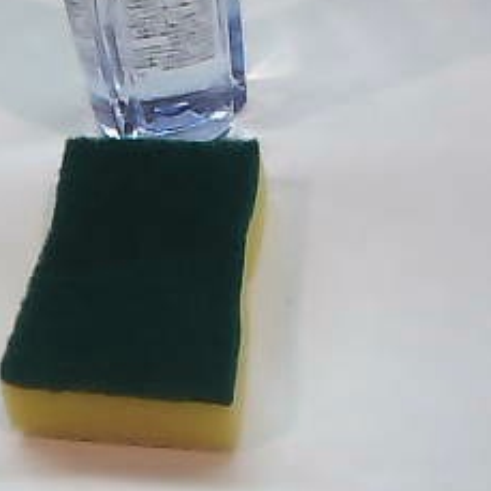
Question: If the sponge were pushed directly away from the centre of the photo, which way would it move in the image, left or right?
Answer: left

Question: Turning the picture 90 degrees anticlockwise into portrait, which half would hold the sponge, the top or bottom?
Answer: bottom

